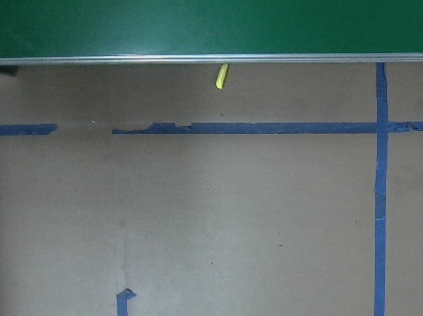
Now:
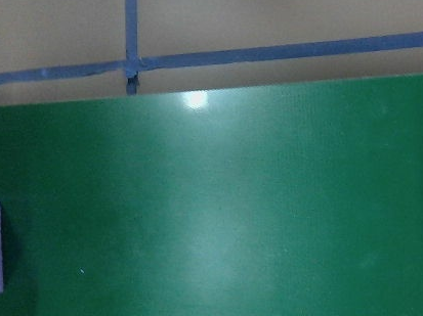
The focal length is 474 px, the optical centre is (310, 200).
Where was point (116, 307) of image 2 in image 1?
[108, 30]
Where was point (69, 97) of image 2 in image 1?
out of view
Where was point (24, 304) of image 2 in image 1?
[23, 31]
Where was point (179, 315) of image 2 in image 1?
[163, 34]
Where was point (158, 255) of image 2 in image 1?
out of view
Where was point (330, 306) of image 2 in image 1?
[283, 22]
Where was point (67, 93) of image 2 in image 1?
out of view
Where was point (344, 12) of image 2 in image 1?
out of view
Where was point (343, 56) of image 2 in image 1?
out of view
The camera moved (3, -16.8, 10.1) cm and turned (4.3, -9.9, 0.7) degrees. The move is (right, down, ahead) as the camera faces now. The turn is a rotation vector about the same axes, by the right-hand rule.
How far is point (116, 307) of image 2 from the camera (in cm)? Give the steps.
Match in image 1: (108, 30)
Lens distortion: small
With the camera's turn undone = (108, 30) rotated by (-4.3, 9.9, -0.7) degrees = (201, 79)
Disparity in y = 79 − 307 = -228 px
Pixels from centre = 79 − 200 = -121 px
Depth = (focal length × move down − pixels from centre × move ahead) ÷ disparity = (474 × (-16.8) − (-121) × 10.1) ÷ (-228) = (-7963.2 − (-1222.1)) ÷ (-228) = -6741.1 ÷ (-228) = 29.6 cm
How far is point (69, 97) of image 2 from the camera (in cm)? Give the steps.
Match in image 1: out of view, so can't triangulate
Depth ≈ 37.6 cm
